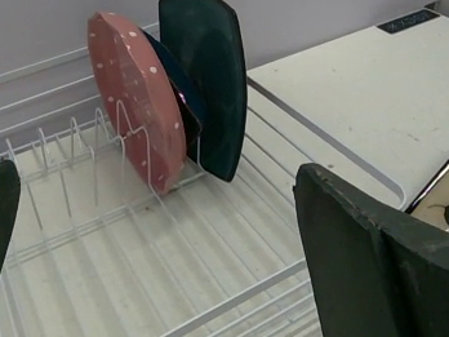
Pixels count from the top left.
How far does the dish rack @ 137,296 sit to either side of the jaws in inches? No need to be exact.
=> 1 inch left.
Where's the pink plate @ 134,85 relative to the claw, left or right?
=> Left.
How much further along its pointing direction must the tool tip go to reach the level of the pink plate @ 134,85 in inches? No need to be exact.
=> About 9 inches.
Along the gripper's forward direction, how far do the fingertips have left to the dish rack in inches? No need to be exact.
=> About 3 inches.
The teal plate @ 200,34: left or right of the hand?
=> Right.
